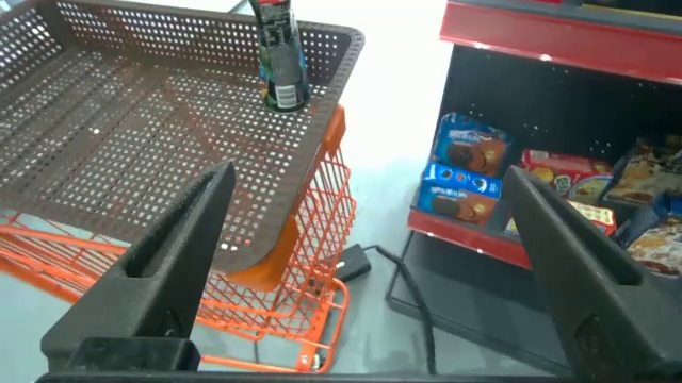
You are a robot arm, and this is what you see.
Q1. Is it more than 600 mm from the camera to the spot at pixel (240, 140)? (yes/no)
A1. no

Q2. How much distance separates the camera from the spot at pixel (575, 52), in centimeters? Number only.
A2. 37

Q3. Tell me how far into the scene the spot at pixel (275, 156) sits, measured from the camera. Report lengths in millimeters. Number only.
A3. 430

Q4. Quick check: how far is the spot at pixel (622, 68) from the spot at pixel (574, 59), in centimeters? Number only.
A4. 4

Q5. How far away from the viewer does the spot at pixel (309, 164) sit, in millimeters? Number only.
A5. 326

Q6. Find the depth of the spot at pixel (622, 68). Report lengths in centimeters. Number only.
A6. 35

